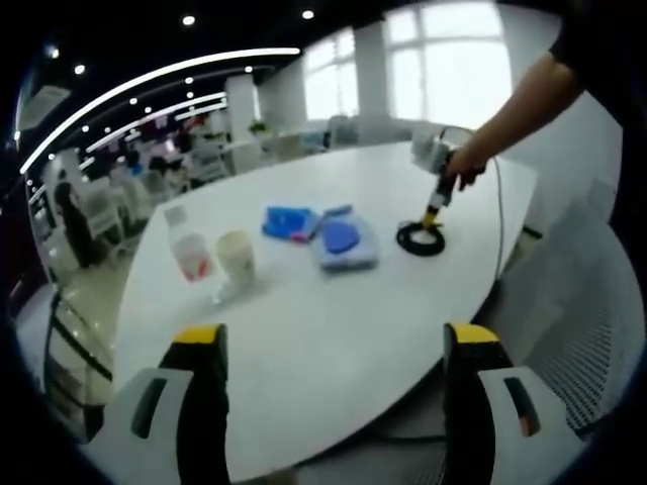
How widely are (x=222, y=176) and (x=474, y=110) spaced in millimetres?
3444

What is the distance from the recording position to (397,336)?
25.0cm

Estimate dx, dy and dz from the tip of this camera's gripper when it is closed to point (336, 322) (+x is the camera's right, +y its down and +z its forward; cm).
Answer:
(0.7, 6.7, 15.6)

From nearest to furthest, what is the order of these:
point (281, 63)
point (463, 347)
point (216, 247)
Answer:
1. point (463, 347)
2. point (216, 247)
3. point (281, 63)

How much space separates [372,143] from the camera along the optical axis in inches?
63.93

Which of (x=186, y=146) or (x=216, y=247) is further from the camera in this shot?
(x=186, y=146)

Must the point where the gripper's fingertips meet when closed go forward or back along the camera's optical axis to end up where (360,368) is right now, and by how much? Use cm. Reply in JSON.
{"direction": "forward", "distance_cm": 9.4}

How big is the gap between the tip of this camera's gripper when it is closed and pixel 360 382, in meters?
0.142

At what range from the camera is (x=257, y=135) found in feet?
10.501

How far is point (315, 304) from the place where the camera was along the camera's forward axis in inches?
12.26

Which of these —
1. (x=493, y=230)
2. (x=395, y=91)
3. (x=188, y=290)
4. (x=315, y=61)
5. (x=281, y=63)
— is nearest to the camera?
(x=188, y=290)

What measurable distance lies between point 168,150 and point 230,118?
2.958 m

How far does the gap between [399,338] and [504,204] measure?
2.103 ft

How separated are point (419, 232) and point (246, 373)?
425 mm

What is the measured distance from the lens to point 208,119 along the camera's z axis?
4.159 metres

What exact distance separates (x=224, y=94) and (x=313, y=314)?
6265mm

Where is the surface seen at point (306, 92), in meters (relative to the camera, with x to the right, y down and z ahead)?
(-0.552, -3.115, 3.846)

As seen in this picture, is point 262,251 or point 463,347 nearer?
point 463,347

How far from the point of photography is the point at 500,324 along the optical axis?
0.743ft

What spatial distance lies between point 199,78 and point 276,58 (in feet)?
6.425

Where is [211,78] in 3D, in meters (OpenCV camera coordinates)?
(-3.073, -4.053, 3.691)

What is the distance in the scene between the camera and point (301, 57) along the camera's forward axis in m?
3.466

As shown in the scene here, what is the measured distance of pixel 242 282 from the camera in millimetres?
338

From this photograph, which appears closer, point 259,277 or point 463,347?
point 463,347

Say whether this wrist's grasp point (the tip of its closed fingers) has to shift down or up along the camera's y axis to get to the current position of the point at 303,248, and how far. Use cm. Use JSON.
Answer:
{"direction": "up", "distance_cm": 2.9}

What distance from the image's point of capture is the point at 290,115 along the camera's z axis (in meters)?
4.577

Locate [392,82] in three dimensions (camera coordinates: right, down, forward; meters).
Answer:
(0.846, -2.184, 2.368)
